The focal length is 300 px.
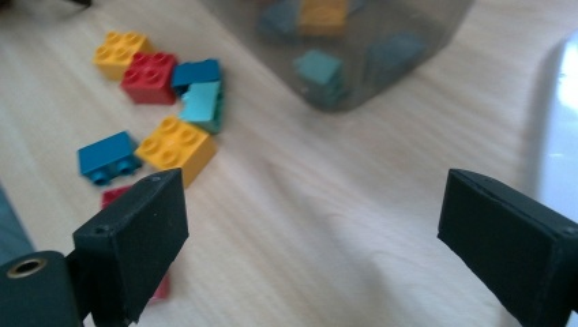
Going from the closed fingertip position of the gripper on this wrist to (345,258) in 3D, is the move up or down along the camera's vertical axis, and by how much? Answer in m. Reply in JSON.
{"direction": "down", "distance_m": 0.039}

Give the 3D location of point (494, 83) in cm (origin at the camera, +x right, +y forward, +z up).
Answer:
(13.4, 19.1, 5.2)

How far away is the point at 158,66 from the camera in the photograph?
0.664ft

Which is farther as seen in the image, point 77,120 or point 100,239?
point 77,120

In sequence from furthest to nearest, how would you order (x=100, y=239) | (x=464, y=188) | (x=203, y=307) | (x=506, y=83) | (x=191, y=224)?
1. (x=506, y=83)
2. (x=191, y=224)
3. (x=203, y=307)
4. (x=464, y=188)
5. (x=100, y=239)

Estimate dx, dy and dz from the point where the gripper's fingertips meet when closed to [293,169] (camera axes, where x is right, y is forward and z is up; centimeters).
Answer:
(-0.5, 6.3, 0.5)

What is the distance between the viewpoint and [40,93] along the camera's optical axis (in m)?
0.229

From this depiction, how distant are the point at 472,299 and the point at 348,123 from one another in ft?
0.369

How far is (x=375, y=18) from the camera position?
0.402ft

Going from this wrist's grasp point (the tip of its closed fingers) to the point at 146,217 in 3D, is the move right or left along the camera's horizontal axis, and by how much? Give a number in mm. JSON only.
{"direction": "left", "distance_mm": 44}

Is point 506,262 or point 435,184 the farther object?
point 435,184

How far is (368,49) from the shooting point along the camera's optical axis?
0.142m

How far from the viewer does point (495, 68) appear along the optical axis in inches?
7.73

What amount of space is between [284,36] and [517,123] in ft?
0.483

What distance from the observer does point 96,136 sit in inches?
7.98

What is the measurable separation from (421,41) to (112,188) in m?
0.206

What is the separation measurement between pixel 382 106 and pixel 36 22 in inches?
12.71

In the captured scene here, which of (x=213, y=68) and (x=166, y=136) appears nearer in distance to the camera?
(x=166, y=136)

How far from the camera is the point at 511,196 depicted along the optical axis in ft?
0.242

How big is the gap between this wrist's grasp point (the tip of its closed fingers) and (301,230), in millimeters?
53

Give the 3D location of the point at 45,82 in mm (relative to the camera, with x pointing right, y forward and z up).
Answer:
(-193, 235, 66)

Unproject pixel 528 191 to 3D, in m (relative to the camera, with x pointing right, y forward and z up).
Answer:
(0.126, 0.153, -0.014)

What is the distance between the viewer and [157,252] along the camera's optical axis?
0.077m

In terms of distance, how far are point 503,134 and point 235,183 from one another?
16.1cm

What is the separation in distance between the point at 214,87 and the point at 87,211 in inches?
4.24

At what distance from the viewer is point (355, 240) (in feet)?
0.502

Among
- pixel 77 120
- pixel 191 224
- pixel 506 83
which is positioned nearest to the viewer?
pixel 191 224
